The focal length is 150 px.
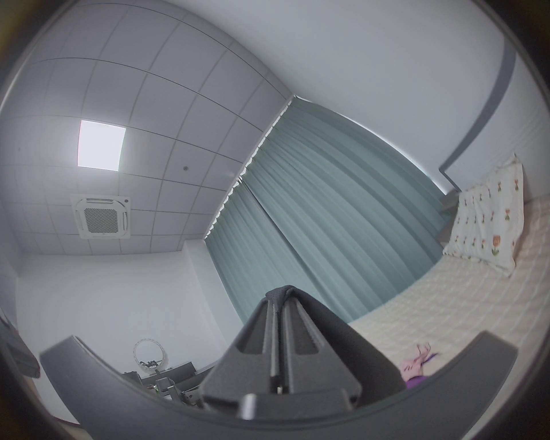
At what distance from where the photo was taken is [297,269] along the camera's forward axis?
5.644ft

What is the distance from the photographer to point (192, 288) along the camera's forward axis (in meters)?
2.570

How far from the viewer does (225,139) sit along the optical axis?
6.126 ft

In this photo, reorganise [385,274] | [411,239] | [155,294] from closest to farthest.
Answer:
[411,239] → [385,274] → [155,294]

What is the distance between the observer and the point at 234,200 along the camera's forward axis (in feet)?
8.422

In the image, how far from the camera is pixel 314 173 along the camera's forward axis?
65.80 inches

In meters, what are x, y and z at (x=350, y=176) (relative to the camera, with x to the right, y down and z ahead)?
(0.795, -0.450, 1.414)

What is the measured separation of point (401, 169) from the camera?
111.0cm

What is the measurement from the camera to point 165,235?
8.078 ft

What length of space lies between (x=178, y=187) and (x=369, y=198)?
2492 mm

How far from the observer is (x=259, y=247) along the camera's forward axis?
2141 mm

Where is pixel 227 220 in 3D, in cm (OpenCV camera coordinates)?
(-85.7, 0.5, 267.0)

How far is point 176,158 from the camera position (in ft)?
5.424

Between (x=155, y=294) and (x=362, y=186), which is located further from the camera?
(x=155, y=294)

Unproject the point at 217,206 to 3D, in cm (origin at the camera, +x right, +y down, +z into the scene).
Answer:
(-111.3, -25.6, 278.4)

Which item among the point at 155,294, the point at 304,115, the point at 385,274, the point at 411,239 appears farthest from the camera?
the point at 155,294

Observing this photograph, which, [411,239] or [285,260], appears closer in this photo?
[411,239]

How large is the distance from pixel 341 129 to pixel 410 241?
137.9 centimetres

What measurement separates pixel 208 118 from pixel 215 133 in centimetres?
22.7

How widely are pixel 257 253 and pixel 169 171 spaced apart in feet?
5.641

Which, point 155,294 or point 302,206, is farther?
point 155,294

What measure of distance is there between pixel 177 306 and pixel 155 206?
1780 mm

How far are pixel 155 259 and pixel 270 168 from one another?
2.880 meters
